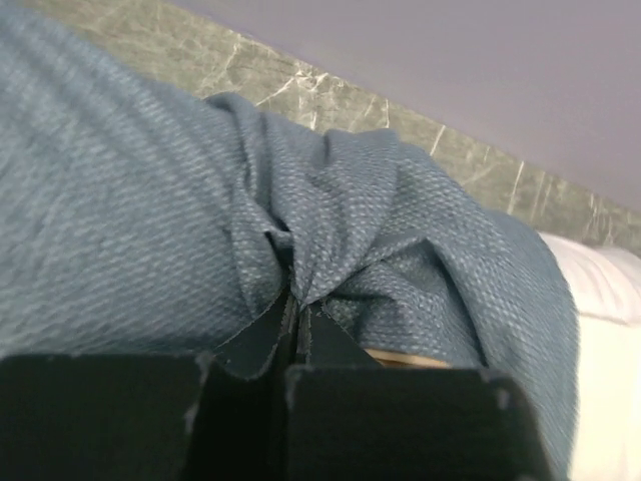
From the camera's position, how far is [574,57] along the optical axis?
0.391 meters

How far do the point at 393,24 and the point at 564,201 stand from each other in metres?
0.403

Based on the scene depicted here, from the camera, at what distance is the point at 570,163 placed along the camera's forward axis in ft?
1.871

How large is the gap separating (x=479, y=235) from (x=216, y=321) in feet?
0.347

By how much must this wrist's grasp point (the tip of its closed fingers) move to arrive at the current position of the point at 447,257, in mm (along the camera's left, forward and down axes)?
(-55, 0, -12)

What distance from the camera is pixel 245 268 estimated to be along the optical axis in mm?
137

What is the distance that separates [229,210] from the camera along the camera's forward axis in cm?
14.3

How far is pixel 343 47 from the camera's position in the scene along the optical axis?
1.411 ft

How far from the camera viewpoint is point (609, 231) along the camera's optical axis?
0.634 m

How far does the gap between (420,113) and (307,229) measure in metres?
0.434

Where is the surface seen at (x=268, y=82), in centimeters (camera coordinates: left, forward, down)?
(5.5, 43.0, -17.7)

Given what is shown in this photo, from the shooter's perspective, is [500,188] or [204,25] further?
[500,188]

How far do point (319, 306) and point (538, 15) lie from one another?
1.258 feet

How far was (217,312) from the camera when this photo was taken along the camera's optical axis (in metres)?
0.138

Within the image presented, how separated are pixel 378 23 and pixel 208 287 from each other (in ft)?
1.185

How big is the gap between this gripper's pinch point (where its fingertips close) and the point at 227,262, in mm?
30

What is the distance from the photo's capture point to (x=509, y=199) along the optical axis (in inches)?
21.72

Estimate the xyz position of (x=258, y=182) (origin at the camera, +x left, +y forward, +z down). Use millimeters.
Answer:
(23, 149, -23)

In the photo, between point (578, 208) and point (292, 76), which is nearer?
point (292, 76)

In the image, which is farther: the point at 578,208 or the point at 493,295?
the point at 578,208

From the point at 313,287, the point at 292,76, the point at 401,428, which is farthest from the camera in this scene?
the point at 292,76

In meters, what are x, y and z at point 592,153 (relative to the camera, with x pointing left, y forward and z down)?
(-0.379, 0.538, -0.124)

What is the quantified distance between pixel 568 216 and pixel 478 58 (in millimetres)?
324

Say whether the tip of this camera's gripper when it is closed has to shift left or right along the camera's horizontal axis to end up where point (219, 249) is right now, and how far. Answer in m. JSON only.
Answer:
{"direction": "left", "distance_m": 0.030}

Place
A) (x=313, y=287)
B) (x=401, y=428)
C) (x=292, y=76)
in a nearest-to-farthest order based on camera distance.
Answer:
(x=401, y=428)
(x=313, y=287)
(x=292, y=76)

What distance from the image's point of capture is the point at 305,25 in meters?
0.410

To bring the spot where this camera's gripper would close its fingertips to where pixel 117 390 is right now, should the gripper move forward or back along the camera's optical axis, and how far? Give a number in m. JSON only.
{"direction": "back", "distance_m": 0.117}
